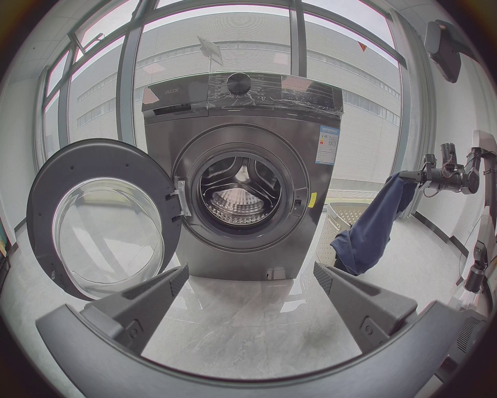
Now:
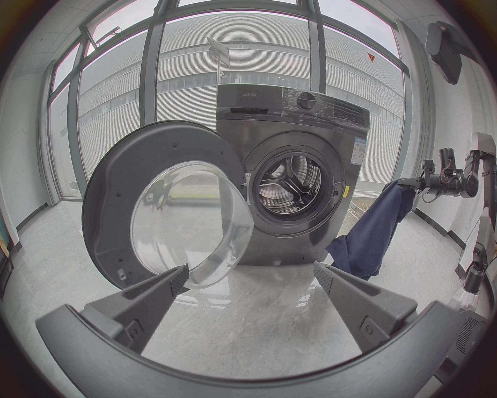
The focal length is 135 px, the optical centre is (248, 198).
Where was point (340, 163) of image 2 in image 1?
[300, 163]
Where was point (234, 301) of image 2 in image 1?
[184, 315]
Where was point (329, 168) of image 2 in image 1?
[285, 170]
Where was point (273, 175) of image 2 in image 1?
[237, 178]
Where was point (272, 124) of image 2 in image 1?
[198, 120]
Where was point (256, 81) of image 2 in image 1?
hidden
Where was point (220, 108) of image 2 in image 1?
[145, 112]
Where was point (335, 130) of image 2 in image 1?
[286, 118]
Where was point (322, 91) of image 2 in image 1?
hidden
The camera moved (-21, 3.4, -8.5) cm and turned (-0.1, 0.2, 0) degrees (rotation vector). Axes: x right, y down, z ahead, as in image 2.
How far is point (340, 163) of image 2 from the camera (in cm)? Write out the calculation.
In image 1: (300, 163)
Lens distortion: too large to triangulate
Estimated depth ≈ 45.6 cm
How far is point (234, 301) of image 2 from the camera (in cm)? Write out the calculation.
In image 1: (184, 315)
Lens distortion: too large to triangulate
Estimated depth ≈ 51.9 cm
